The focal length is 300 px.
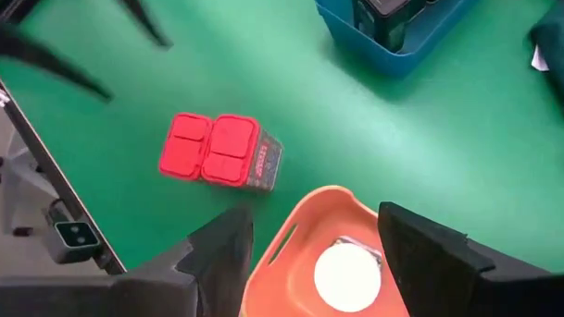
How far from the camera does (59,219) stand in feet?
1.295

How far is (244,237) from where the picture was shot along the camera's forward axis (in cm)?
9.1

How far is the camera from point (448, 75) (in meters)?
0.316

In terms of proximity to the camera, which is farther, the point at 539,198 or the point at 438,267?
the point at 539,198

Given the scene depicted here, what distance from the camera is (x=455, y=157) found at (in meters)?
0.298

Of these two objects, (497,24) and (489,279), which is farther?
(497,24)

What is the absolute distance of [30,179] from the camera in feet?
5.138

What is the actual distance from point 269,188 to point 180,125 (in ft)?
0.385

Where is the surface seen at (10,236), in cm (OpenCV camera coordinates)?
(-142.7, 40.9, 159.1)

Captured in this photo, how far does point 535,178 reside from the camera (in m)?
0.274

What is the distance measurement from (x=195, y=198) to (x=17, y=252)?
1.778 metres

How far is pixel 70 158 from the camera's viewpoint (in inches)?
17.79

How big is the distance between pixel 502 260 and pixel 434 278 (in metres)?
0.015

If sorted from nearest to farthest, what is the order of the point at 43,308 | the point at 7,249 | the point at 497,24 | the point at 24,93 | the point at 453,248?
the point at 43,308
the point at 453,248
the point at 497,24
the point at 24,93
the point at 7,249

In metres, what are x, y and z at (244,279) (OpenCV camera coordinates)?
(-0.011, 0.038, 0.093)

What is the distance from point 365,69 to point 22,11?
0.633 m

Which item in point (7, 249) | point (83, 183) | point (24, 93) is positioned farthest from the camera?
point (7, 249)

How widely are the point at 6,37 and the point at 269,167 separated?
0.733ft

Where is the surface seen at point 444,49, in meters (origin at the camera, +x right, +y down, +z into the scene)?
(0.178, -0.120, 0.323)

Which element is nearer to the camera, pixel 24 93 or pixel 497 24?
pixel 497 24

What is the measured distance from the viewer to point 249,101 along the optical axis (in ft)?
1.253

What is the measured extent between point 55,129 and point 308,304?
0.463 metres

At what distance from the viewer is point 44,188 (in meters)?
1.558
